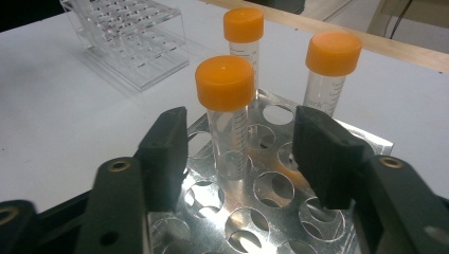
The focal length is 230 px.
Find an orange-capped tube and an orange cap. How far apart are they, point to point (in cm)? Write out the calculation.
Orange-capped tube: pixel (334, 50), depth ~ 9.3 cm
Orange cap: pixel (225, 72), depth ~ 7.9 cm
Gap in the image plane ~ 4.6 cm
Depth gap = 9.3 - 7.9 = 1.4 cm
Total distance = sqrt(gap in the image plane**2 + depth gap**2) = sqrt(4.6**2 + 1.4**2) = 4.8 cm
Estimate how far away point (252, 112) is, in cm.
14.5
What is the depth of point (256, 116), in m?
0.14
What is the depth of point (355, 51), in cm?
9.3
